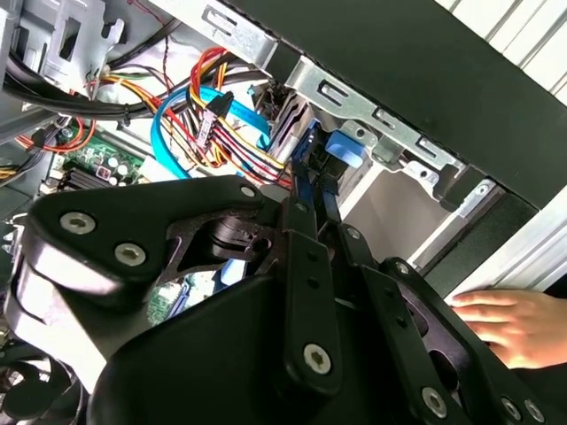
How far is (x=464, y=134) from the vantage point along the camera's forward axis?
0.133m

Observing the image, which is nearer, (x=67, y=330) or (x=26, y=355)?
(x=67, y=330)

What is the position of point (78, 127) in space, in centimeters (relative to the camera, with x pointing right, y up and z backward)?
(-17.0, 7.0, -29.1)

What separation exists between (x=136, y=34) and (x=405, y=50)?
230 mm

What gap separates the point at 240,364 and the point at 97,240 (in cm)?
3.7

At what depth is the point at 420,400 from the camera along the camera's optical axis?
6.5cm

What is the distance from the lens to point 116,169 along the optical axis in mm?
306

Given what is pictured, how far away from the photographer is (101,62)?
0.739 ft

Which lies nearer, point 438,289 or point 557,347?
point 438,289

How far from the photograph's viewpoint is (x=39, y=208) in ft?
0.226

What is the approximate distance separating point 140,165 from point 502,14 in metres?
0.315

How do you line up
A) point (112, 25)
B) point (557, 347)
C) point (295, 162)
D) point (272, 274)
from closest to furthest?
point (272, 274), point (295, 162), point (112, 25), point (557, 347)

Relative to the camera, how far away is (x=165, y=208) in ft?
0.282

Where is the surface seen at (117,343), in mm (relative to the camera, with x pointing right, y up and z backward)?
(-30, -25, -64)

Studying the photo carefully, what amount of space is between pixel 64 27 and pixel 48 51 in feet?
0.069

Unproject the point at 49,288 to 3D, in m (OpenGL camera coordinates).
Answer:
(-0.045, -0.015, -0.067)

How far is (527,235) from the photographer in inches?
14.19

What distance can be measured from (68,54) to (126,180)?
11.3 centimetres

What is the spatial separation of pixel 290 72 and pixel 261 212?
53 millimetres

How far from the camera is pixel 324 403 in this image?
0.062 metres

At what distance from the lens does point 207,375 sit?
6.0cm

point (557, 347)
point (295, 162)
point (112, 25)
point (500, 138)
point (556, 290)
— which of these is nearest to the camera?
point (500, 138)

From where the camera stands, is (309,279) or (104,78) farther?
(104,78)
